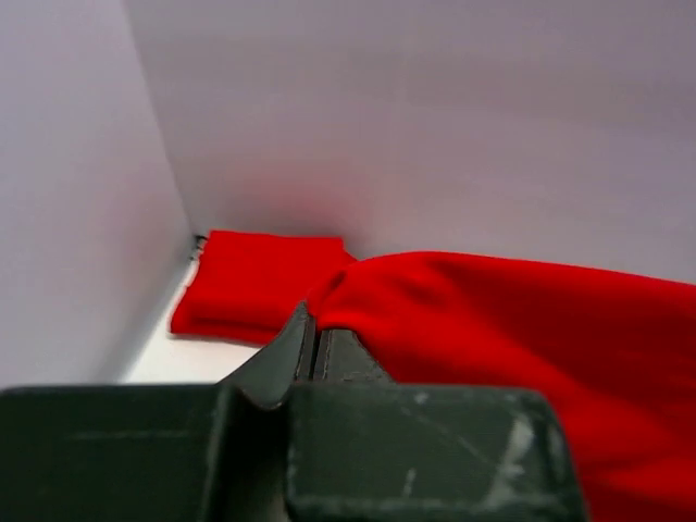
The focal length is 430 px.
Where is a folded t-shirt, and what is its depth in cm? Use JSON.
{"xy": [256, 285], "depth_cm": 66.9}
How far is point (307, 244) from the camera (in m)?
0.74
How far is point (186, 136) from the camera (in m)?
0.69
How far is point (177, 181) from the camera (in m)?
0.76
